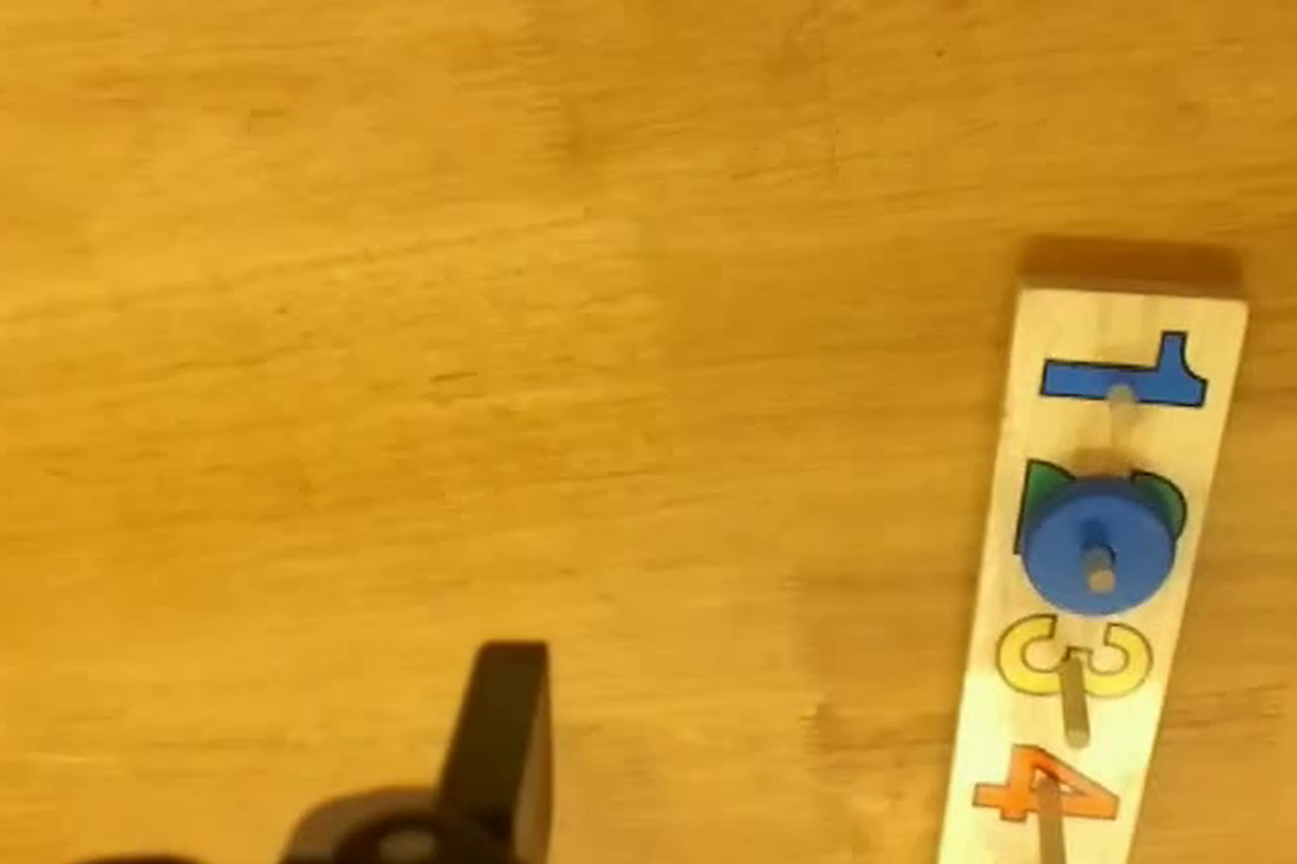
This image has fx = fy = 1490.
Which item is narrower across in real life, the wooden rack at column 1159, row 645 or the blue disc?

the blue disc

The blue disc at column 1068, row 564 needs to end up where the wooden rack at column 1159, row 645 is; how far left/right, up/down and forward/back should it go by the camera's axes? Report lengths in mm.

right by 30 mm / down by 23 mm / forward by 19 mm

